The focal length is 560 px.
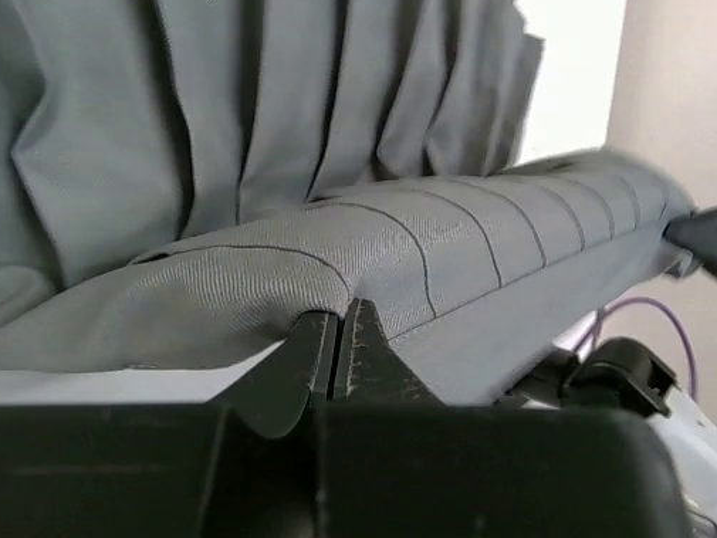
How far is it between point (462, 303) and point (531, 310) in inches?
2.29

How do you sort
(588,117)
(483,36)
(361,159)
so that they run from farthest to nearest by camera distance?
(588,117)
(483,36)
(361,159)

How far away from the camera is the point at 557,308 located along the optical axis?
0.262 metres

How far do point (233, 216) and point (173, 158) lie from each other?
0.140 feet

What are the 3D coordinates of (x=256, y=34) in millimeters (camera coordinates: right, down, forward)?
(-47, -107, 250)

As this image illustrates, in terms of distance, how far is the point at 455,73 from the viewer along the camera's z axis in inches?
14.62

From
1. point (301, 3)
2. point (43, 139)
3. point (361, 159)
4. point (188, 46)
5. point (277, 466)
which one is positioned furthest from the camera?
point (361, 159)

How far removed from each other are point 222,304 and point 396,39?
0.237 m

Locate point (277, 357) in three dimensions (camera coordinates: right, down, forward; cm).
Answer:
(-1.5, 1.6, 10.2)

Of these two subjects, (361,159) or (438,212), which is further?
(361,159)

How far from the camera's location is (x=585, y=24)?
58.6 centimetres

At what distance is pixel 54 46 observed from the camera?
18.2cm

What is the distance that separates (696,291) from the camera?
29.94 inches

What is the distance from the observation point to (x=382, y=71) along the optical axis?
325 mm

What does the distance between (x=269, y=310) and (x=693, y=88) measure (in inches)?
31.07

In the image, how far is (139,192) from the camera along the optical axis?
220 mm

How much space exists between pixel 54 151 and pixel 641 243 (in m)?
0.316

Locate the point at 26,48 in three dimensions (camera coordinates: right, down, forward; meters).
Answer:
(-0.107, -0.071, 0.176)

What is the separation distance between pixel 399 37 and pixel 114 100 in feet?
0.612

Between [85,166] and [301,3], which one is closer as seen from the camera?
[85,166]

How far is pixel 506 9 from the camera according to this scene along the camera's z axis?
1.280 ft

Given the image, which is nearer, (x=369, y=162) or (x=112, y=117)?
(x=112, y=117)

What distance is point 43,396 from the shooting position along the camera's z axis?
0.742 feet
